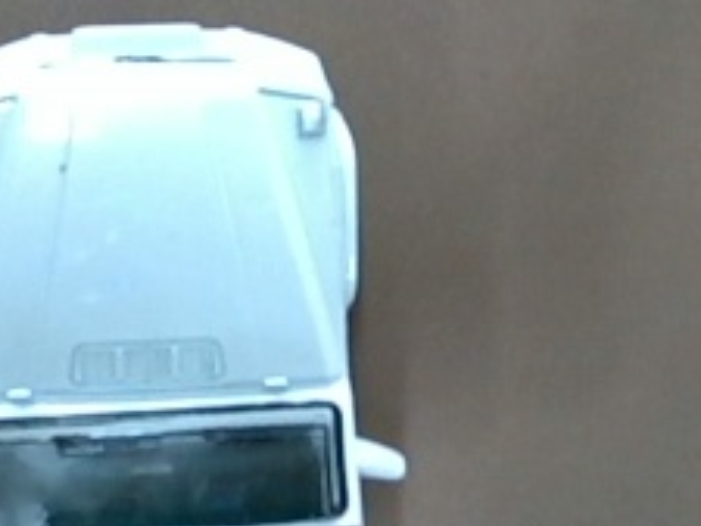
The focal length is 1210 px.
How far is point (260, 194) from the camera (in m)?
0.138
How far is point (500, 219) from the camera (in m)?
0.171
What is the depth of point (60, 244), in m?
0.135
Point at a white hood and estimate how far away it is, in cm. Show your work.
Position in the image: (138, 272)
Endpoints: (135, 28), (144, 396)
Size in the image = sqrt((144 - 135)^2 + (396 - 28)^2) = 368 px
Physical size ≈ 4.3 cm
Depth = focal length * physical size / size in the image = 1210 * 4.3 / 368 = 14.1 cm
